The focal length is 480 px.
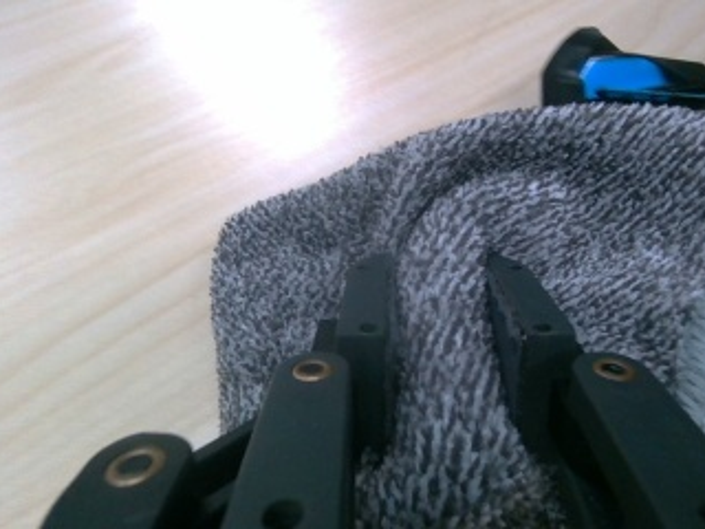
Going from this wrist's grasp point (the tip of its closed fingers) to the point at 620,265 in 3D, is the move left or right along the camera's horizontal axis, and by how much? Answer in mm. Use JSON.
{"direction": "right", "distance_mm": 31}

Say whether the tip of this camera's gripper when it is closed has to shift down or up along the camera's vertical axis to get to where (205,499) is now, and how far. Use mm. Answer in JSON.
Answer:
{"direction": "down", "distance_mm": 23}

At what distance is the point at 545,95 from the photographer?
146mm

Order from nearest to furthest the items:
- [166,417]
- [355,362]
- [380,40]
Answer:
[355,362] → [166,417] → [380,40]

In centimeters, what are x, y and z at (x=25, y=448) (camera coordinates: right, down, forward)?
(-8.5, 4.8, 13.1)

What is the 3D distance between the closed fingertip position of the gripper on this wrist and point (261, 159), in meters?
0.097

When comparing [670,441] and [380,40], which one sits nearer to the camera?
[670,441]

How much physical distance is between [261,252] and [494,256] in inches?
1.99

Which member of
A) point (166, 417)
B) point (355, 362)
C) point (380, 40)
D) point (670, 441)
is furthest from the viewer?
point (380, 40)

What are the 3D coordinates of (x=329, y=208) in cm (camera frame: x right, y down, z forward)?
(-0.5, -1.2, 10.6)

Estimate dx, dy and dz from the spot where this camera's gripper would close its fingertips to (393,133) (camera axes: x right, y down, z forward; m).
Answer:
(-0.003, -0.057, 0.069)

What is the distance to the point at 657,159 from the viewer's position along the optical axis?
0.085 m

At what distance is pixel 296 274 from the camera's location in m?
0.102

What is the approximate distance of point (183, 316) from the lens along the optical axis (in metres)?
0.147

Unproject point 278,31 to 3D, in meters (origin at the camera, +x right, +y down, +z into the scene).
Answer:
(-0.034, -0.107, 0.223)

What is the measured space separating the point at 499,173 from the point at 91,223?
140 millimetres

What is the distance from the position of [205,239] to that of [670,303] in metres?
0.134

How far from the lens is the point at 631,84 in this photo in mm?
143

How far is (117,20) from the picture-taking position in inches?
9.33

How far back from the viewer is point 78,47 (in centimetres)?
22.8

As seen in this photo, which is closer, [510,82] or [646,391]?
[646,391]

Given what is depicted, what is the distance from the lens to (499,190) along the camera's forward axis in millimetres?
91

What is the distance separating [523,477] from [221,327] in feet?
0.208

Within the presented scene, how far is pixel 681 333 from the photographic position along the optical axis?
0.075 m

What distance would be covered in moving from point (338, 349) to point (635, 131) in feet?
0.227

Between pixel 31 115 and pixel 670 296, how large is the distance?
232mm

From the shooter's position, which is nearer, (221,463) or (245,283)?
(221,463)
